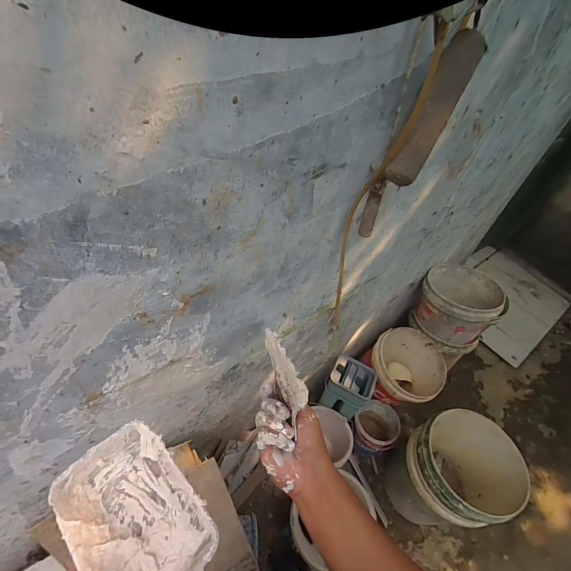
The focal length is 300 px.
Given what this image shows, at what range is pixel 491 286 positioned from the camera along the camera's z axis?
4.544 feet

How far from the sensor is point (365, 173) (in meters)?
0.589

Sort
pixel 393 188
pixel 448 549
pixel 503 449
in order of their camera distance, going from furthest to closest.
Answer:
pixel 448 549, pixel 503 449, pixel 393 188

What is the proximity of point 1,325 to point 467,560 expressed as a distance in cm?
175.0

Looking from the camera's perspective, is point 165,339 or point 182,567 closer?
point 182,567

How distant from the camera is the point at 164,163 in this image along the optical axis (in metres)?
0.338

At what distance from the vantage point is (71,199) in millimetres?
304

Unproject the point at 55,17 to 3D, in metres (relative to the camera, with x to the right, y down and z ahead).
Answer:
(-0.168, -0.196, 0.219)

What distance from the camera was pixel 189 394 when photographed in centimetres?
74.0

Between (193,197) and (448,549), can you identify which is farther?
(448,549)

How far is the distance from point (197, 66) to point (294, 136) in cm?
16.6

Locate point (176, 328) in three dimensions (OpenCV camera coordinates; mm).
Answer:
(-198, 77, 543)

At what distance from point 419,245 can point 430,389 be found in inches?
28.65

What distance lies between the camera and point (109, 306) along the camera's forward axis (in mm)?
421

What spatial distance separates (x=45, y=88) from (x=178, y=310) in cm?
33.9

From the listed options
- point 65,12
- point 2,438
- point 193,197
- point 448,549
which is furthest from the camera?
point 448,549

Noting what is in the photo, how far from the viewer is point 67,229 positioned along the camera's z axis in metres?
0.320

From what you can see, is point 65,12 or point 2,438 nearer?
point 65,12

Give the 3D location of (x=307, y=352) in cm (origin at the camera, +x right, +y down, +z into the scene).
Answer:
(8.1, 24.4, 110.0)

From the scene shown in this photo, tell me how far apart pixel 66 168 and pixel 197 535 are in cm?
40.8

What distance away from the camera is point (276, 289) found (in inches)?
26.59

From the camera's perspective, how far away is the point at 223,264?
50.8cm

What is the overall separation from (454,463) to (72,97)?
1640mm
